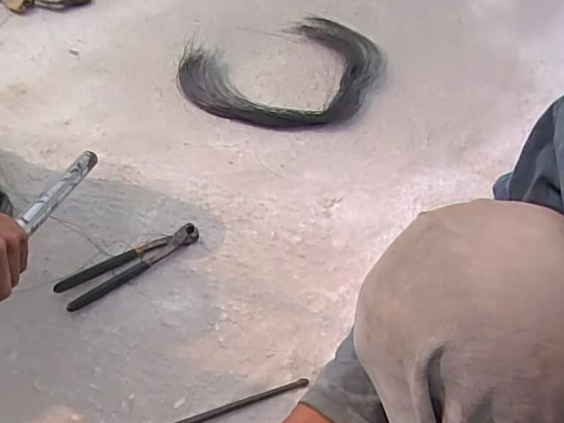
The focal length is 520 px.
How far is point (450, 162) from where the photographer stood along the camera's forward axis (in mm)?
1054

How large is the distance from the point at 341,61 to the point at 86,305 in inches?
33.89

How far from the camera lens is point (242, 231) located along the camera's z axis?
0.850 metres

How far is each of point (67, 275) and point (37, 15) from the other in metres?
0.907

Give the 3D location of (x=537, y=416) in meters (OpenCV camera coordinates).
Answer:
(0.100, 0.081, 0.204)

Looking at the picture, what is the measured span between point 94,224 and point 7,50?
2.070 ft

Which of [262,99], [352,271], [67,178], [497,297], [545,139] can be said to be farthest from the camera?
[262,99]

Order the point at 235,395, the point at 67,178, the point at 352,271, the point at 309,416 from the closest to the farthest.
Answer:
the point at 309,416, the point at 235,395, the point at 67,178, the point at 352,271

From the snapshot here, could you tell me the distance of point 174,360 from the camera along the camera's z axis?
66.4 centimetres

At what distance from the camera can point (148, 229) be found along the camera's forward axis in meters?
0.818

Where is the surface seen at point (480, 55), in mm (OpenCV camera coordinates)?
(512, -403, 1393)

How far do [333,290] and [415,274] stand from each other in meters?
0.557

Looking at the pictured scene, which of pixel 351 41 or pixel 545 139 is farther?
pixel 351 41

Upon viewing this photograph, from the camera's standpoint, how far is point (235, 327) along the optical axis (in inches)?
28.00

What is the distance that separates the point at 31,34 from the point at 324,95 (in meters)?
0.731

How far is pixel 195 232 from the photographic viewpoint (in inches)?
32.04

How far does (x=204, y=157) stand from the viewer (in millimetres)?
968

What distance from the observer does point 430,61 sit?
1.322 metres

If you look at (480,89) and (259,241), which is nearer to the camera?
(259,241)

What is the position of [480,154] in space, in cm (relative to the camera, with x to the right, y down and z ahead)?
(41.5, -11.7, 111.1)

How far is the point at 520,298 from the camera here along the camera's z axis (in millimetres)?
202

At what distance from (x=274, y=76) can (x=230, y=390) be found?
81.5cm
